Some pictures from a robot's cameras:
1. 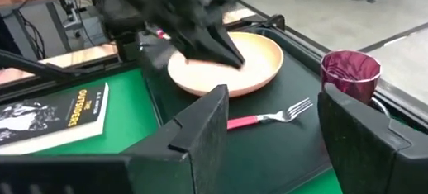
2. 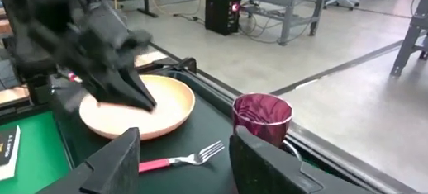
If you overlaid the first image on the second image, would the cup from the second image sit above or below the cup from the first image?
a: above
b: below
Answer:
b
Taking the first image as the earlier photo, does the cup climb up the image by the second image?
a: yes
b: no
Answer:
b
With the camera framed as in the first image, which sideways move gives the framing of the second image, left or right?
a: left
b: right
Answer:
b
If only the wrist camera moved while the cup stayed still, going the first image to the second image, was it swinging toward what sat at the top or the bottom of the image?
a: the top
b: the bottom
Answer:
a
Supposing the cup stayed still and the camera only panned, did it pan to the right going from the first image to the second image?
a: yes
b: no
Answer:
a
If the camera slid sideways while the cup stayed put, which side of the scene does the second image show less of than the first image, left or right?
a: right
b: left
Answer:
b
